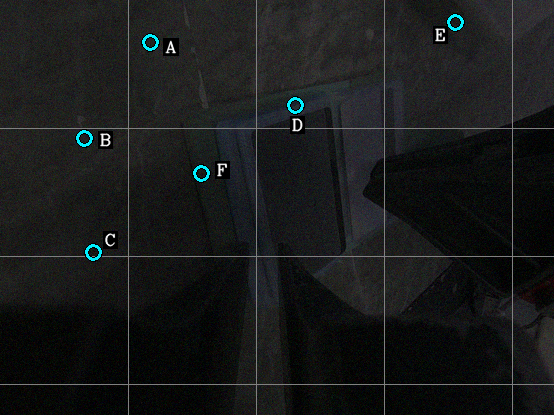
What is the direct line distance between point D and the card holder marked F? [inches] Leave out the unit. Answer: 2.2
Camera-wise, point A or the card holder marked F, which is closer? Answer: point A
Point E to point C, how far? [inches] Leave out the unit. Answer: 11.6
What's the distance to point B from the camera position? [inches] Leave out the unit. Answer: 4.6
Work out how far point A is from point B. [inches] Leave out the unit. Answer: 1.7
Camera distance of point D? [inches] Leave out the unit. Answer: 6.3
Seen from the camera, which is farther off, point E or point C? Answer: point E
